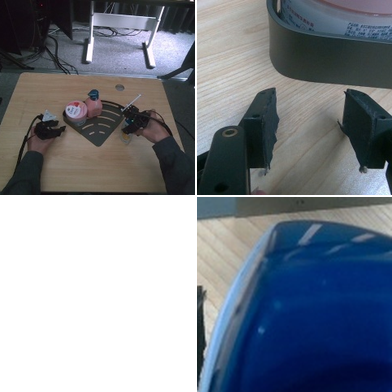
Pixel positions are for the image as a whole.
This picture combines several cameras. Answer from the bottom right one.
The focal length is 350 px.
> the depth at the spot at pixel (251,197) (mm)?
Around 159 millimeters.
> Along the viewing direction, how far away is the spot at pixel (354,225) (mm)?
Close to 204 millimeters.
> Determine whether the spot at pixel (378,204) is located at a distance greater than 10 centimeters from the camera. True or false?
True.
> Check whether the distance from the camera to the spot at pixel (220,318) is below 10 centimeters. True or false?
False.
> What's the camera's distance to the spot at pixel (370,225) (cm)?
That's 20.6 centimeters.
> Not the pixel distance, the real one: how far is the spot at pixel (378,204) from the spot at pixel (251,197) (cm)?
Somewhere around 8.0 centimeters.
